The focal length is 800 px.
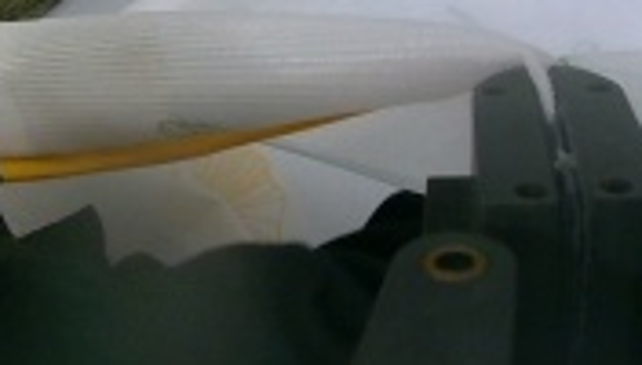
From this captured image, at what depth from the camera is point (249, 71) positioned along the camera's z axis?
0.164 m

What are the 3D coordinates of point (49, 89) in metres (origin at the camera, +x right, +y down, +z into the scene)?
(-0.058, -0.021, 0.185)

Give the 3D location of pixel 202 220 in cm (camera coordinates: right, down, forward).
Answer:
(-3.3, 1.1, 24.9)

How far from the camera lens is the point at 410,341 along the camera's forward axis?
0.063m

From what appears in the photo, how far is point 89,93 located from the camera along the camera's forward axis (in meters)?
0.181

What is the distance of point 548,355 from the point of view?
0.266 feet

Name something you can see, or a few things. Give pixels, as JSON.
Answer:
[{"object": "dark cloth", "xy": [155, 363]}]

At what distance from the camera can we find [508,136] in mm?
91

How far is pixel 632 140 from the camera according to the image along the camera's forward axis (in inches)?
3.43

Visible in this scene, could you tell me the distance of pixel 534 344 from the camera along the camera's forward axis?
0.265 ft

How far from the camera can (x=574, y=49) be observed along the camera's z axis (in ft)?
0.742
